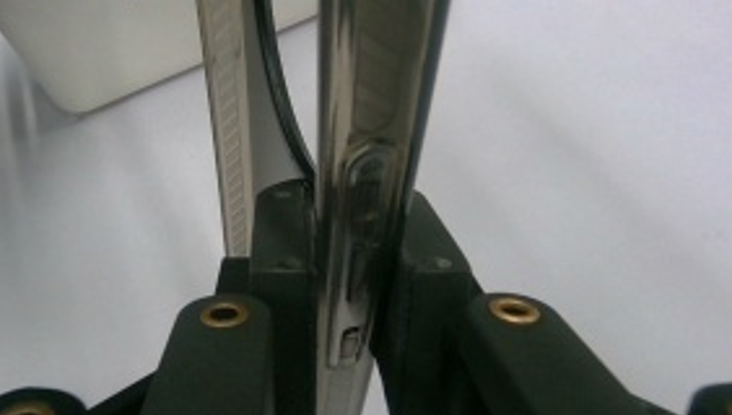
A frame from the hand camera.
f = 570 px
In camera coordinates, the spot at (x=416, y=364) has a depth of 0.084 meters.
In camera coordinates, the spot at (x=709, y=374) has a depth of 0.215 meters.
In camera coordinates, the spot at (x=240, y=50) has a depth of 0.102 meters.
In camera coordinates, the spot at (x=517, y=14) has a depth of 0.358 meters.
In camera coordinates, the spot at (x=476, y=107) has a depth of 0.312 meters.
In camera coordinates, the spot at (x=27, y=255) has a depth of 0.276 meters.
